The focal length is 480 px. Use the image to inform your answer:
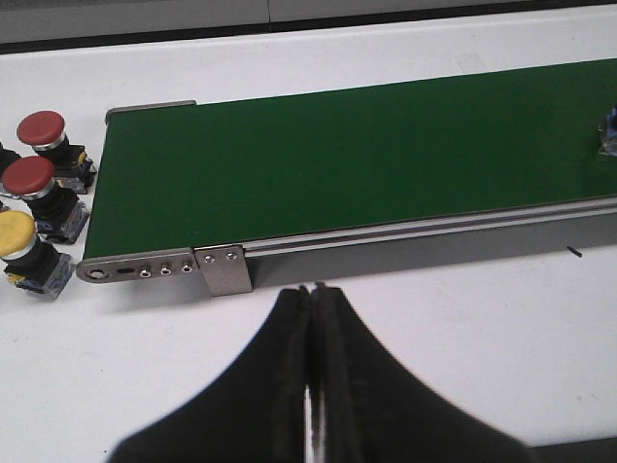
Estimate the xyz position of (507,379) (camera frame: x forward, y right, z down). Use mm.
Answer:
(348, 142, 105)

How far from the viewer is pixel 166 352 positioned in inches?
14.46

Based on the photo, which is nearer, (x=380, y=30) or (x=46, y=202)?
(x=46, y=202)

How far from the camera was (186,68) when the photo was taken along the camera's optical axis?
55.5cm

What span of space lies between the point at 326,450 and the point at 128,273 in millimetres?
299

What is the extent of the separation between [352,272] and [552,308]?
15.7cm

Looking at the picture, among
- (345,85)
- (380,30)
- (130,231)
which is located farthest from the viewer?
(380,30)

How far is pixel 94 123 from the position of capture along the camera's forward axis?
1.670 ft

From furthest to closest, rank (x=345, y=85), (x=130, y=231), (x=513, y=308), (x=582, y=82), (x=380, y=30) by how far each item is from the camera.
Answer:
(x=380, y=30) > (x=345, y=85) > (x=582, y=82) > (x=513, y=308) > (x=130, y=231)

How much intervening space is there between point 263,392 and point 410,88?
39.5cm

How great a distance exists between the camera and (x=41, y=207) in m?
0.388

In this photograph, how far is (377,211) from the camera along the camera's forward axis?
34.7cm

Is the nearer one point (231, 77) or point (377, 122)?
point (377, 122)

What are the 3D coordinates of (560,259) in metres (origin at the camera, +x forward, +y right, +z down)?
(0.400, 0.209, 0.023)

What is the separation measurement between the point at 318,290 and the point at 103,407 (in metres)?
0.294

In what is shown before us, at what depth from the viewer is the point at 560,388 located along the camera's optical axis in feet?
1.125

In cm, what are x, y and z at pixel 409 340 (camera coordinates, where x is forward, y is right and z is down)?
(36.6, 7.6, 8.2)

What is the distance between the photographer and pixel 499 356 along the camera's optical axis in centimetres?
35.7

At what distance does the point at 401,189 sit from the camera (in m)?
0.358

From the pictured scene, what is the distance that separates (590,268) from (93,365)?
15.66 inches

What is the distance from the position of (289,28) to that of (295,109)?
0.779ft

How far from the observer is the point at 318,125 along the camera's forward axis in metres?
0.400

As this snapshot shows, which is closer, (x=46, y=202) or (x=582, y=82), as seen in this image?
(x=46, y=202)
